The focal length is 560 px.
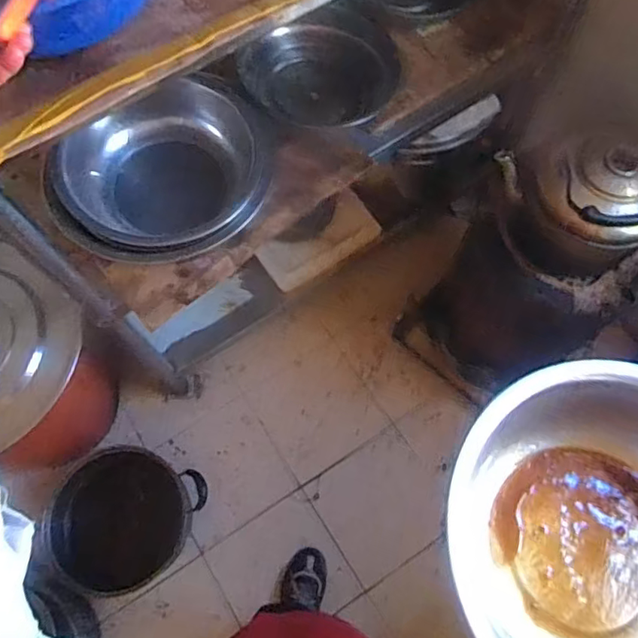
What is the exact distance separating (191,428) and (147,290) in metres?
0.65

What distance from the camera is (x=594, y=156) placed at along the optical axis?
0.91 meters

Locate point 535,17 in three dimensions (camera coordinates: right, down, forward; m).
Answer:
(0.463, -0.645, 1.190)

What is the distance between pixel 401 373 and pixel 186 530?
71.0 centimetres

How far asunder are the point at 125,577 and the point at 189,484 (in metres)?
0.27

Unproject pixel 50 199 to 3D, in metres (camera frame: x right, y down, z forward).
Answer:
(-0.456, -0.203, 0.944)

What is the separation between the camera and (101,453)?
4.496ft

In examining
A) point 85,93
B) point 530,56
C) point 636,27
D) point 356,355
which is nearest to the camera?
point 85,93

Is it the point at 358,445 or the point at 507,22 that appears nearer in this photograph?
the point at 507,22

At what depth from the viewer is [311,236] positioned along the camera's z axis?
1489 mm

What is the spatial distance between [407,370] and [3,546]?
1365 millimetres

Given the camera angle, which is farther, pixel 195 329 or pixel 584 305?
pixel 195 329

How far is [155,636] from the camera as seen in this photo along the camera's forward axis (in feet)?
4.43

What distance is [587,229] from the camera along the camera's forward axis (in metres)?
0.89

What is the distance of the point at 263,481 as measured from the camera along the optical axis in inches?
58.95

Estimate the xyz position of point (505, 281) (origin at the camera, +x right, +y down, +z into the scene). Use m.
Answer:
(0.495, -0.099, 1.471)

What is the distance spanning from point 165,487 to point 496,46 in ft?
4.30

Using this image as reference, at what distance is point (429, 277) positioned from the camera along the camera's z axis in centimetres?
161.0

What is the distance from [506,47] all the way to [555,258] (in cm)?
48.6

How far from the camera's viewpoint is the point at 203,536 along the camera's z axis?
1424 millimetres

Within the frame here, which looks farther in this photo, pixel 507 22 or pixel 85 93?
pixel 507 22

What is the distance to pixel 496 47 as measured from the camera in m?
1.25

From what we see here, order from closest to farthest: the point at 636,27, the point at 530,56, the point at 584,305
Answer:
the point at 584,305, the point at 636,27, the point at 530,56
